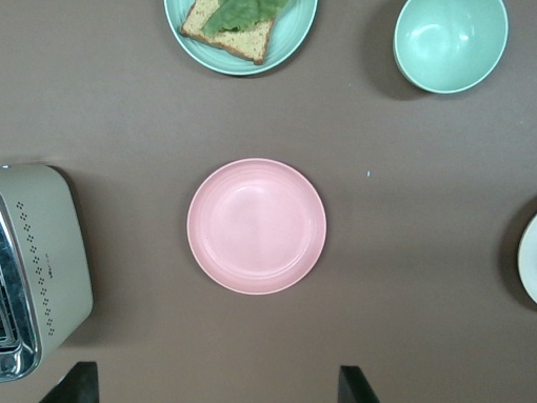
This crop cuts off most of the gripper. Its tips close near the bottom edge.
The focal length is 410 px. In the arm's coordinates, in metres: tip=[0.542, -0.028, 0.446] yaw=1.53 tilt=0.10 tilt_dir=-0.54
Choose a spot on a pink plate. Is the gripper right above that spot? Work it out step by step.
Pink plate: at (256, 225)
Going straight down, the gripper lands at: (251, 224)
Gap right in the image ≈ 0.007 m
Gap up in the image ≈ -0.003 m
Image right, in the arm's axes = (cos(yaw), sin(yaw)) = (cos(1.53), sin(1.53)) = (0.041, 0.999)
Image up, in the arm's axes = (-sin(yaw), cos(yaw)) = (-0.999, 0.041)
Move = gap right × image right + gap up × image up = 0.007 × (0.041, 0.999) + (-0.003) × (-0.999, 0.041) = (0.003, 0.007) m
Goal = tip + move = (0.542, -0.028) + (0.003, 0.007) = (0.545, -0.021) m
Distance to move = √(0.003² + 0.007²) = 0.008 m
Lined up (within 0.02 m)? 0.008 < 0.02, so yes
